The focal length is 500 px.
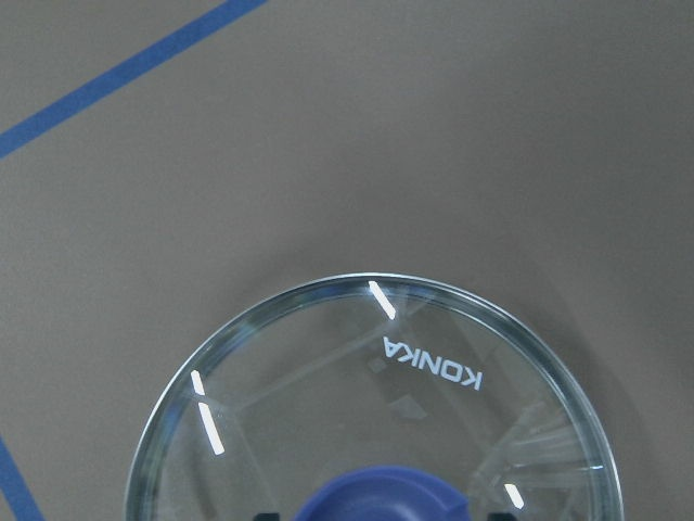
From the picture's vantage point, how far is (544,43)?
0.231 meters

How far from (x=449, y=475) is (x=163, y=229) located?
0.162 meters

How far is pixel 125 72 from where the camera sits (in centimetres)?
23.2

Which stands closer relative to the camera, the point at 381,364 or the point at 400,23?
the point at 381,364

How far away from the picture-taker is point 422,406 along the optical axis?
211 mm

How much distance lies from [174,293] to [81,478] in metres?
0.087

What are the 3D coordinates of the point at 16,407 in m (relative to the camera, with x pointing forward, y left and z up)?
(0.218, 0.144, -0.063)

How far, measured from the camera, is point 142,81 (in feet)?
0.759

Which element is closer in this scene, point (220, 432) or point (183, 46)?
point (220, 432)

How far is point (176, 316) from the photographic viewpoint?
0.725 ft

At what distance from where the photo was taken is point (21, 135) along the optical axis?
0.229 meters

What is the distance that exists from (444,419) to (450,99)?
14.1 centimetres

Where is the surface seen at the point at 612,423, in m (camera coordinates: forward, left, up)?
(0.215, -0.113, -0.069)

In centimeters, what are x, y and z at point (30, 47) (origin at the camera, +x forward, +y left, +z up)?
(23.3, 14.7, 10.0)

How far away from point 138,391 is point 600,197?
22.1cm

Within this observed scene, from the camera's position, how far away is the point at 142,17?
0.234 metres

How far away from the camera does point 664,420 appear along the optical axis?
0.215 m

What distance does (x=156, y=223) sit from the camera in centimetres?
22.5

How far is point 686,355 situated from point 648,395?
24mm

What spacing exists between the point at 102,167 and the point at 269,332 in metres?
0.107

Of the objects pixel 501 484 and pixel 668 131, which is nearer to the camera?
pixel 501 484
